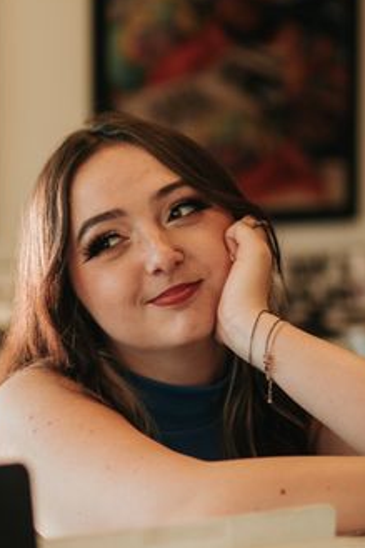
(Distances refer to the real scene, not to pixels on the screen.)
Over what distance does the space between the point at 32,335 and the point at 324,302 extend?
87.0 inches

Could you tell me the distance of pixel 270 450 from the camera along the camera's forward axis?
6.86 ft

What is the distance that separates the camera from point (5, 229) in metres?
3.93

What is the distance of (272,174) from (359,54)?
1.36 feet

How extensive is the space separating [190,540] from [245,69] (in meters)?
3.18

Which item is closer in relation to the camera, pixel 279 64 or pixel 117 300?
pixel 117 300

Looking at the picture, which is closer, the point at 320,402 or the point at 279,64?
the point at 320,402

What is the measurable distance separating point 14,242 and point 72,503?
2215mm

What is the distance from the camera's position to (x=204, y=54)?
13.5 ft

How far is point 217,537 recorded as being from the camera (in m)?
1.09

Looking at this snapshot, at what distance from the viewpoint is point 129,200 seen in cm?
193

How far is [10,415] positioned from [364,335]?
2021mm

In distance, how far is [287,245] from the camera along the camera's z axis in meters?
4.23

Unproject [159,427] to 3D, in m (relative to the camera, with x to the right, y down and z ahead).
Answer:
(-0.03, 0.19, 2.02)

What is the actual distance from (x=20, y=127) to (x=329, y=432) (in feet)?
6.52

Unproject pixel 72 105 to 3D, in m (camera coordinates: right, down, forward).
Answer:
(-0.27, -0.42, 3.97)

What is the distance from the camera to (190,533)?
42.6 inches

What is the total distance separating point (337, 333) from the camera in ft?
12.7

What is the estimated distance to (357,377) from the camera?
1.84 m

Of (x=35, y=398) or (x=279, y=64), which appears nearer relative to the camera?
(x=35, y=398)

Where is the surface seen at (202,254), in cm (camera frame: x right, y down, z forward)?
(2, -2, 197)
